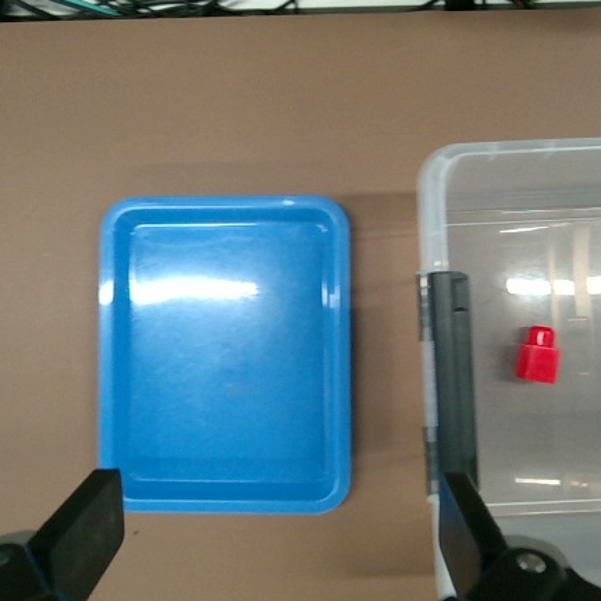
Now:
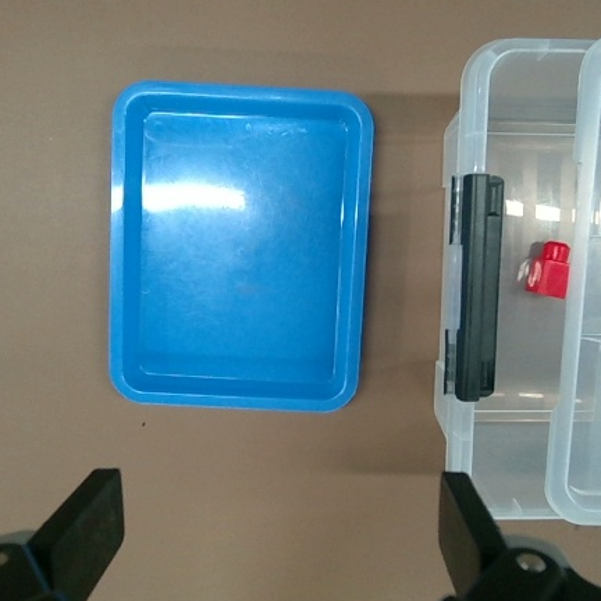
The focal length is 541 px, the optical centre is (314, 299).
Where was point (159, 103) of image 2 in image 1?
[145, 217]
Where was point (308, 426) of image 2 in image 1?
[302, 528]
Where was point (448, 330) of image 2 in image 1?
[427, 427]
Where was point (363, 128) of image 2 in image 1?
[339, 228]
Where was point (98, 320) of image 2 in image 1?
[89, 427]
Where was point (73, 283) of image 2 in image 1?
[65, 391]
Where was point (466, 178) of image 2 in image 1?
[430, 276]
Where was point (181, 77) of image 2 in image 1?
[166, 191]
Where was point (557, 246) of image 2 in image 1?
[541, 331]
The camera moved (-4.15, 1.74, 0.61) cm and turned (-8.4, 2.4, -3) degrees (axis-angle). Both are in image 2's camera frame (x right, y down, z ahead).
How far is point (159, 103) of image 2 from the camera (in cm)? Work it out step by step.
Match in image 1: (145, 217)
Lens distortion: small
With the camera's turn undone = (145, 217) rotated by (8.4, -2.4, 3) degrees = (120, 122)
Parallax in x = 120 − 159 = -39 px
Pixels from centre = 120 − 314 = -194 px
Depth = (focal length × move right − pixels from centre × move ahead) / parallax = (541 × (-4.15) − (-194) × 0.61) / (-39) = (-2245.15 − (-118.34)) / (-39) = -2126.81 / (-39) = 54.5 cm
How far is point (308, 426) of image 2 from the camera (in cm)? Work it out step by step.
Match in image 1: (302, 528)
Lens distortion: small
With the camera's turn undone = (302, 528) rotated by (8.4, -2.4, 3) degrees = (271, 438)
Parallax in x = 271 − 308 = -37 px
Pixels from centre = 271 − 314 = -43 px
Depth = (focal length × move right − pixels from centre × move ahead) / parallax = (541 × (-4.15) − (-43) × 0.61) / (-37) = (-2245.15 − (-26.23)) / (-37) = -2218.92 / (-37) = 60.0 cm
